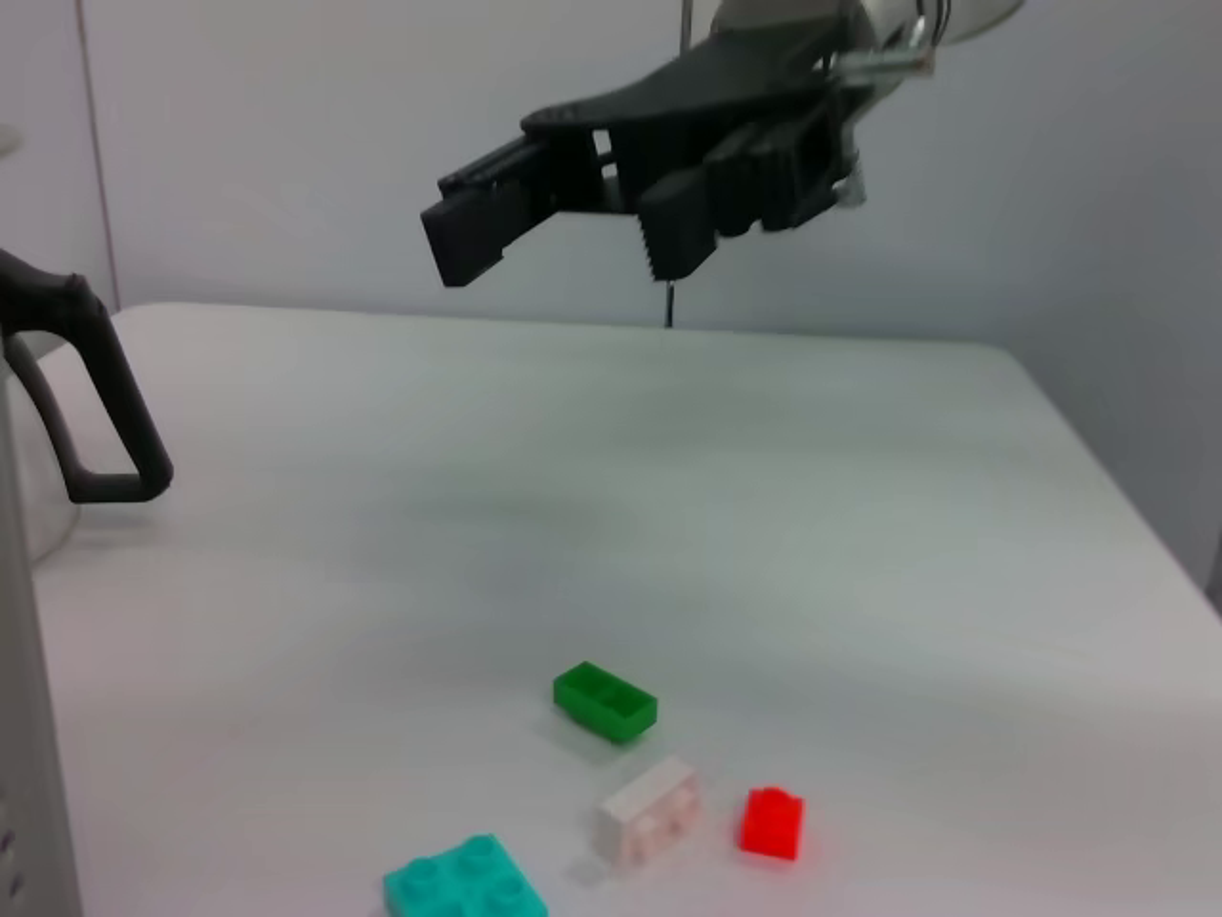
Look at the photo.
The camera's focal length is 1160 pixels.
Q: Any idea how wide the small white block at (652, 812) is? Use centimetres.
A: 2.0 cm
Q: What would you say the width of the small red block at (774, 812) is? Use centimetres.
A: 1.5 cm
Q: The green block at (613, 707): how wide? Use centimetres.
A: 1.8 cm
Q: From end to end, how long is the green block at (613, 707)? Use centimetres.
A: 3.4 cm
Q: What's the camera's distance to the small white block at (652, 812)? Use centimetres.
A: 31.7 cm
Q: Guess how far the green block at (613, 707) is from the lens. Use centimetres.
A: 36.0 cm
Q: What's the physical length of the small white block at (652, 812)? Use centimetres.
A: 3.4 cm
